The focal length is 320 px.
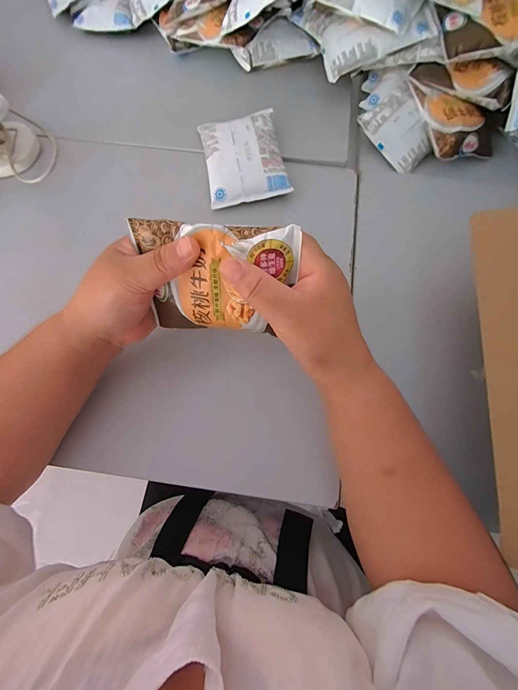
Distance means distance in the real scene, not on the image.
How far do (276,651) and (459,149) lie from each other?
52.2cm

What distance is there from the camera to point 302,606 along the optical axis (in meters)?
0.208

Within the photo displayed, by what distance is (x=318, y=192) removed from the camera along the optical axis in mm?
395

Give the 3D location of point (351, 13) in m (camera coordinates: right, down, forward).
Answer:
(0.111, -0.399, 0.387)

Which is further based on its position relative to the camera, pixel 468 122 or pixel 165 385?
pixel 468 122

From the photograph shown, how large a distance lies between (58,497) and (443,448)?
116.4 cm

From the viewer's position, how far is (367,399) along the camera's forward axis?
0.754 feet

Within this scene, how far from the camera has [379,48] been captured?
15.54 inches

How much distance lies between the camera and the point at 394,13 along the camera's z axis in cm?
37.1

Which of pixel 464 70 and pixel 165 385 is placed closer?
pixel 165 385

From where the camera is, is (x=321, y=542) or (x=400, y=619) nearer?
(x=400, y=619)

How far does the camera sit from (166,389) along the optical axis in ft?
1.112

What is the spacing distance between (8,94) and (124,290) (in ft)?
1.484

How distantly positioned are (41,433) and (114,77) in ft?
1.789

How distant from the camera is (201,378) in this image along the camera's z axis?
33.9cm

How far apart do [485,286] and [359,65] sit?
1.077 ft

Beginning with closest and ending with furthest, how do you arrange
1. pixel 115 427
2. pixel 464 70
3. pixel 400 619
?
pixel 400 619 < pixel 115 427 < pixel 464 70

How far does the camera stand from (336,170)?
16.05 inches

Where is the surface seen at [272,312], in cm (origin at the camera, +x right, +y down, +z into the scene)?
(0.9, -2.2, 21.7)

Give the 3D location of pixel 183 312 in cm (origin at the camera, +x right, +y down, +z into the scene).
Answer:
(-6.2, -2.7, 26.8)

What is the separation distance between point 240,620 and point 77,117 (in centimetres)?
63.1

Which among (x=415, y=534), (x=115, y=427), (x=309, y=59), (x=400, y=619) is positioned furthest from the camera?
(x=309, y=59)

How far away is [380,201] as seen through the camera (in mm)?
398
